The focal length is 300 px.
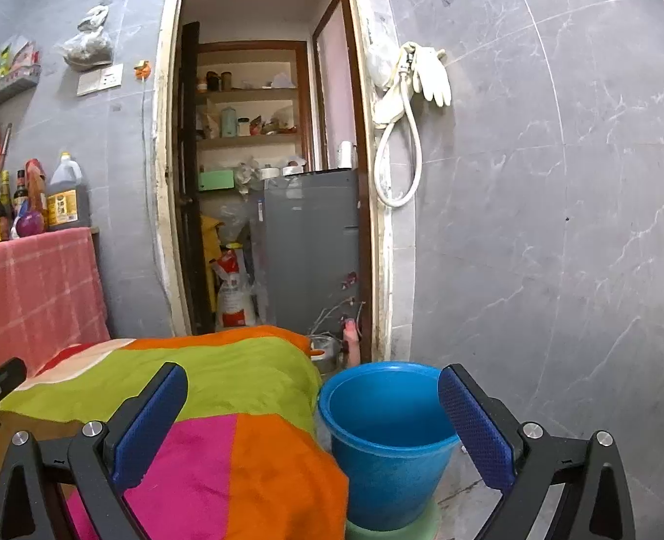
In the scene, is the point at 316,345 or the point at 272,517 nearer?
the point at 272,517

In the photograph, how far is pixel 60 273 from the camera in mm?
481

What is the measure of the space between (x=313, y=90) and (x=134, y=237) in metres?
1.78

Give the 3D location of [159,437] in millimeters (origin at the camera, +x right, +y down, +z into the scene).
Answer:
(-56, 55, 76)

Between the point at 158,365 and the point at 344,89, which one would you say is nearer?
the point at 158,365

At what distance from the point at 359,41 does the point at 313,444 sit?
122.9cm

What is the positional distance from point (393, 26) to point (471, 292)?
1.02m

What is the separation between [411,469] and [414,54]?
101.4cm

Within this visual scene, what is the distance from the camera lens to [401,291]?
1.10 metres

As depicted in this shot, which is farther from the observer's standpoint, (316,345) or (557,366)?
(316,345)

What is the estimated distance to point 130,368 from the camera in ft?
1.29

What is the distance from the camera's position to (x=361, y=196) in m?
1.12

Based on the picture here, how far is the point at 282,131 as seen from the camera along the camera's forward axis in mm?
2076

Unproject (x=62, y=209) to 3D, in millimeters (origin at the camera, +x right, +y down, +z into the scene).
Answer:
(-776, -186, 595)

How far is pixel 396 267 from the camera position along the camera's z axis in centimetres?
107.1

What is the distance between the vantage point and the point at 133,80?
0.66 meters

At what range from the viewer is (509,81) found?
0.52 metres
